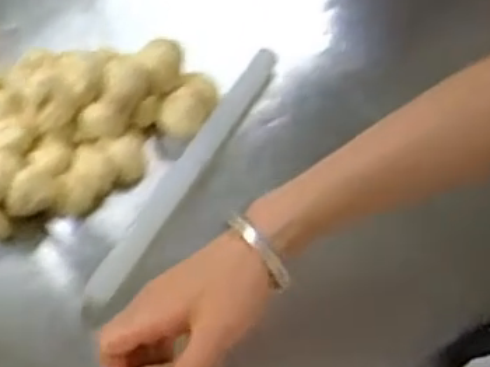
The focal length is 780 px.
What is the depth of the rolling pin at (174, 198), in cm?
77.4
